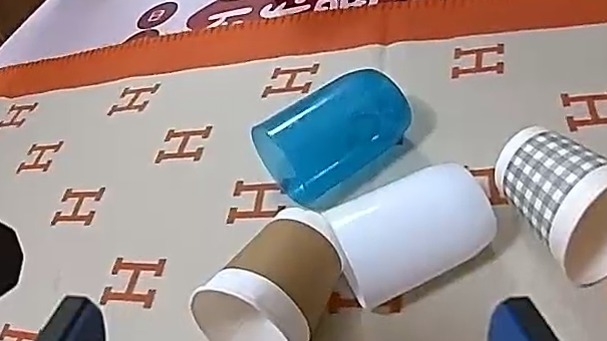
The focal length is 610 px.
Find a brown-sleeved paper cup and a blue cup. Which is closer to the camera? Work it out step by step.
Brown-sleeved paper cup: at (263, 307), depth ≈ 30.6 cm
Blue cup: at (341, 130), depth ≈ 42.2 cm
Compare the depths: 30.6 < 42.2
Closer to the camera: brown-sleeved paper cup
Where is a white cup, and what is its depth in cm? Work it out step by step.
Pixel: (419, 226)
Endpoints: (392, 183), (434, 277)
Apparent size = √((434 - 392)² + (277 - 183)²) = 103 px
True size ≈ 6.0 cm
Distance from the camera = focal length × true size / apparent size = 610 × 6.0 / 103 = 35.5 cm
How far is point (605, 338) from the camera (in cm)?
29.7
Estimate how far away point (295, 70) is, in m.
0.58
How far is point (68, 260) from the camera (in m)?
0.47
